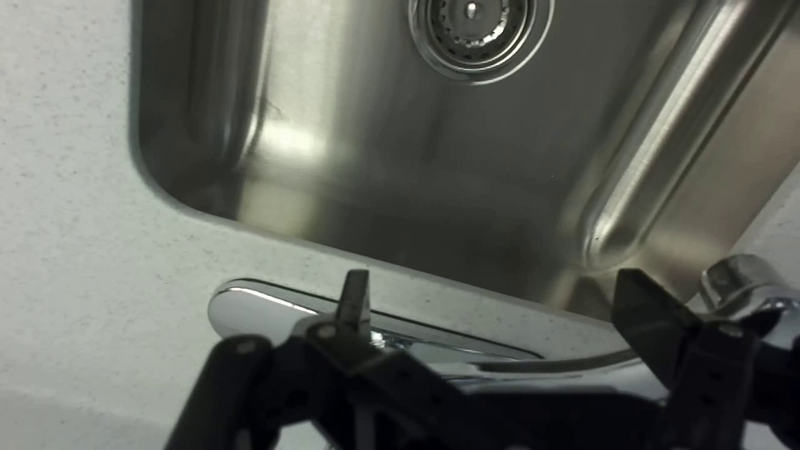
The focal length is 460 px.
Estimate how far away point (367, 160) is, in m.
0.424
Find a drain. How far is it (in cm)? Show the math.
Location: (479, 36)
Edge pixels: (415, 41), (541, 41)
Apparent size = 541 − 415 = 126 px
Physical size ≈ 10.6 cm
Distance from the camera = focal length × physical size / apparent size = 460 × 10.6 / 126 = 38.7 cm
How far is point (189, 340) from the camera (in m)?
0.344
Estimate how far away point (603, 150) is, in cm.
40.8
